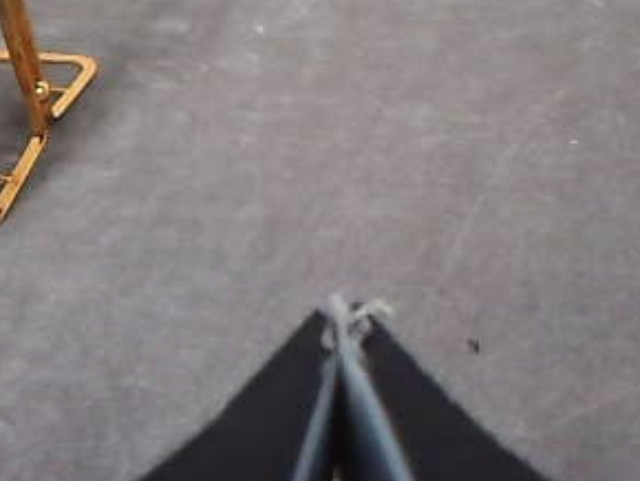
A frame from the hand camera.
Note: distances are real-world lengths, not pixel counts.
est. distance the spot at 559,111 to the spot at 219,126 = 5.3 in.
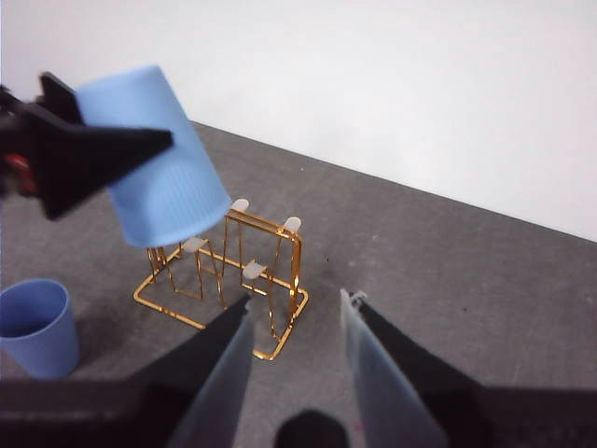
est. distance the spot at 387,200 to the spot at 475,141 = 7.5 in.
